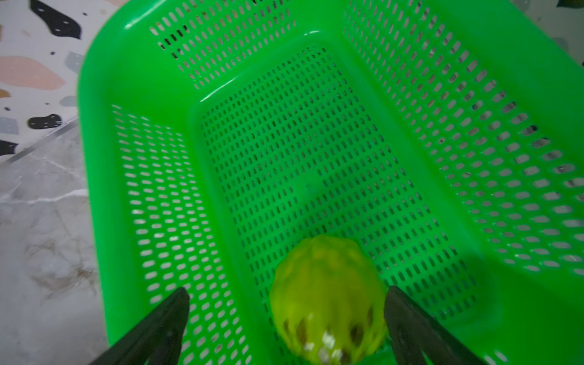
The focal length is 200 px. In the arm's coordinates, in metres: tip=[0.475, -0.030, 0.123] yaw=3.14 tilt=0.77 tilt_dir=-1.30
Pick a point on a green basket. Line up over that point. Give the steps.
Green basket: at (101, 158)
Where the gripper would land: (312, 269)
Gap right in the image ≈ -0.134 m
Gap up in the image ≈ 0.077 m
Image right, in the arm's axes = (cos(yaw), sin(yaw)) = (cos(3.14), sin(3.14)) = (-1.000, 0.002)
Image up, in the arm's axes = (-sin(yaw), cos(yaw)) = (-0.002, -1.000)
Move = gap right * image right + gap up * image up = -0.134 * (-1.000, 0.002) + 0.077 * (-0.002, -1.000) = (0.134, -0.077) m
Goal = tip + move = (0.475, -0.030) + (0.134, -0.077) = (0.609, -0.107) m
Distance to move = sqrt(0.134^2 + (-0.077)^2) = 0.155 m
Lined up to begin with (within 0.02 m)? 0.155 >= 0.02, so no
